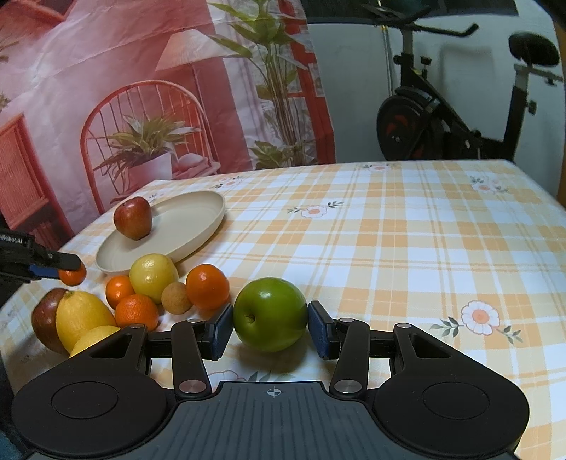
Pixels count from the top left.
Along the camera's viewing axis, the exercise bike is 0.906 m out.
The distance between the camera and the green apple comes out to 0.123 m.
Between the small brown fruit and the plate, the one that lies farther from the camera is the plate.
